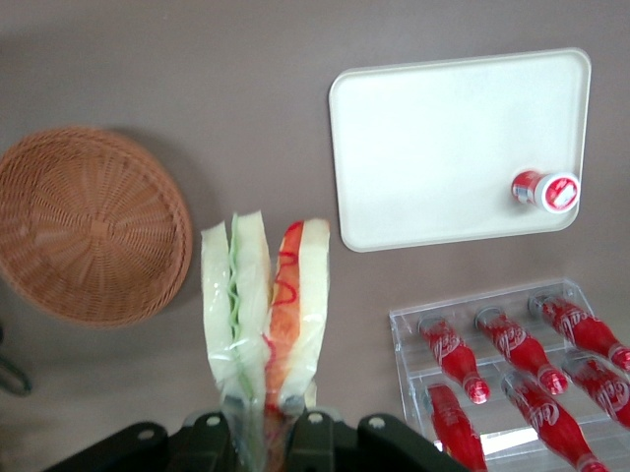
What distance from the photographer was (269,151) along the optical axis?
570 mm

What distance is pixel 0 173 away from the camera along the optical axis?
0.514 m

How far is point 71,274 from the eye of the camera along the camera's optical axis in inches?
23.41

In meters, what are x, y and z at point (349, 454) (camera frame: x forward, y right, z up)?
(0.103, 0.009, -0.058)

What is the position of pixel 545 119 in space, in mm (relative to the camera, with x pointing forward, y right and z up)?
(567, 341, 181)

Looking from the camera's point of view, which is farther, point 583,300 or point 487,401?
point 487,401

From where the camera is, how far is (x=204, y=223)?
595mm

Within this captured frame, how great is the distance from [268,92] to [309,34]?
3.83 inches

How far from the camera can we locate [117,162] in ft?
1.803

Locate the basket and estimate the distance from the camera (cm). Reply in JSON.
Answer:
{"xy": [90, 226], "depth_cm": 57.2}

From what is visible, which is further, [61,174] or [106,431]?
[106,431]

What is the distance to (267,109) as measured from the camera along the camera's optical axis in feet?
1.818

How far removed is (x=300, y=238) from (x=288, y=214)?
0.432 metres

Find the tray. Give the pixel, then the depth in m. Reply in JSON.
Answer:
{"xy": [443, 147], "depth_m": 0.574}

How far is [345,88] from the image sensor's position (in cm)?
54.7

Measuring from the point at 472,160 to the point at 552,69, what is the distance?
16.6cm

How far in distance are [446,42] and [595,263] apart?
434 mm

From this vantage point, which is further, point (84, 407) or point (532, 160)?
point (84, 407)

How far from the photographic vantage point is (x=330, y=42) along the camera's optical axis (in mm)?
533
